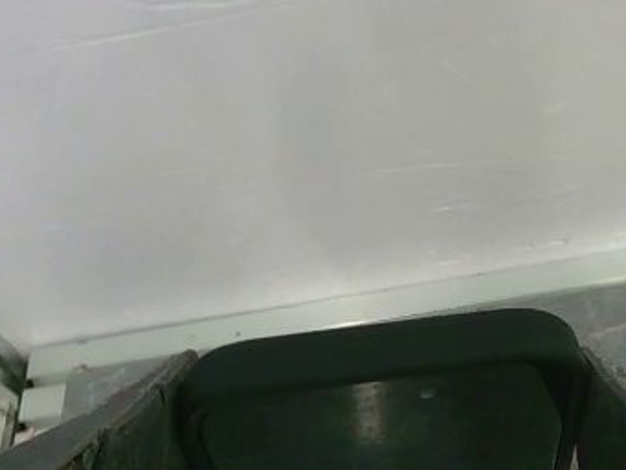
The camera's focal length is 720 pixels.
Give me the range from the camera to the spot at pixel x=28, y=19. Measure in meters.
0.31
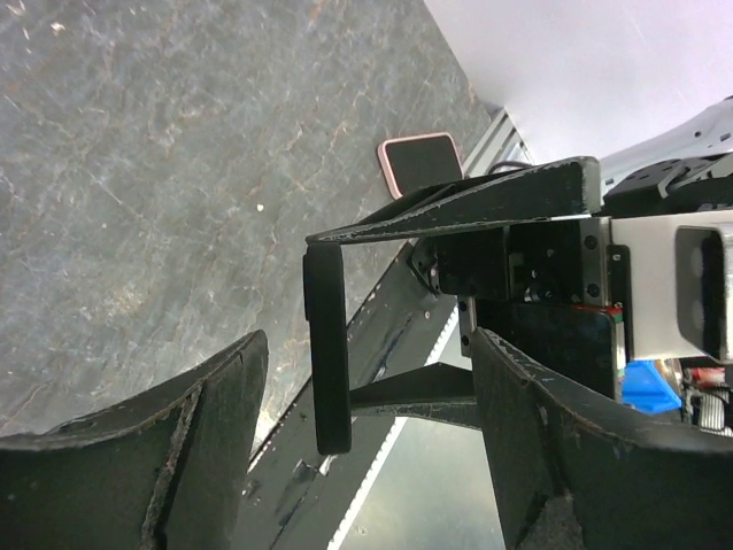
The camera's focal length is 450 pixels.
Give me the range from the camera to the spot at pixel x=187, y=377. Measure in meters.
0.10
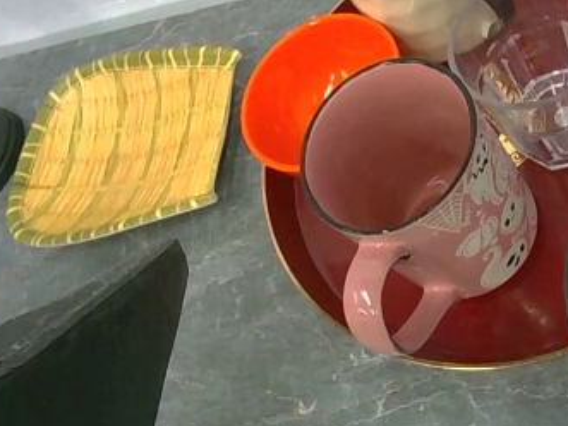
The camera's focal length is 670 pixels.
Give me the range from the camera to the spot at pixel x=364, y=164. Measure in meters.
0.34
